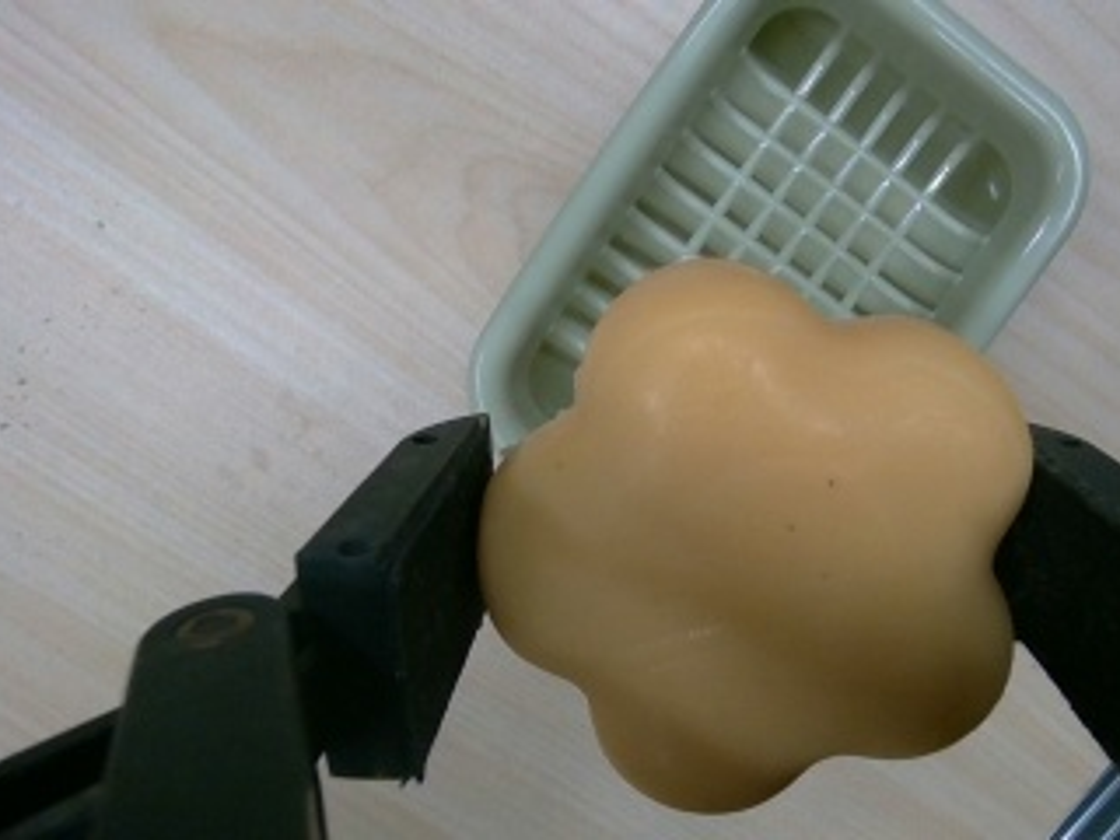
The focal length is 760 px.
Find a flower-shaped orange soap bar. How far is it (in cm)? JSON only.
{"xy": [747, 516], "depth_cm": 7.7}
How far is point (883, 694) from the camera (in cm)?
8.1
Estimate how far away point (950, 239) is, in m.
0.171
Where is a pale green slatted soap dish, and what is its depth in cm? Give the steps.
Location: (841, 148)
Opposite edges: (543, 239), (1073, 124)
Size in pixels = √((1073 − 543)² + (239 − 124)²) = 542 px
True size ≈ 10.9 cm
Depth = focal length × true size ÷ size in pixels = 760 × 10.9 ÷ 542 = 15.3 cm
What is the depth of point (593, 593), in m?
0.081
